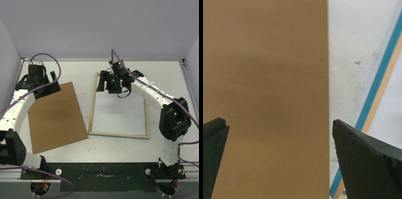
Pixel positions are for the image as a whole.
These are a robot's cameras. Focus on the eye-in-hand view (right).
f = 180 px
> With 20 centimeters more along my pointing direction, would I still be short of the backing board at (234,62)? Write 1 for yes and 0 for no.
0
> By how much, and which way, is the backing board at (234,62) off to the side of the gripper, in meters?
left 0.076 meters
